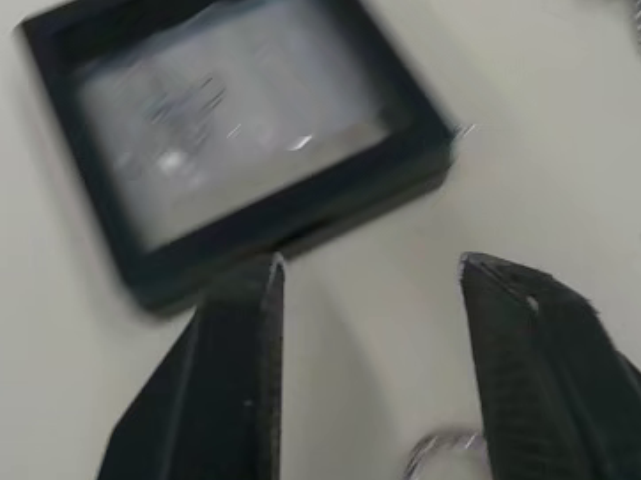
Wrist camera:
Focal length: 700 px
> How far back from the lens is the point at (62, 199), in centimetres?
14.2 cm.
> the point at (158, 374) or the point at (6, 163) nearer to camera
The point at (158, 374).
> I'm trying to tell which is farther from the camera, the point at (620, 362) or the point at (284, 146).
The point at (284, 146).
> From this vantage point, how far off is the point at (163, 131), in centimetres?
14.5 cm.
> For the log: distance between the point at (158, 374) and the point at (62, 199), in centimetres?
8.1 cm.
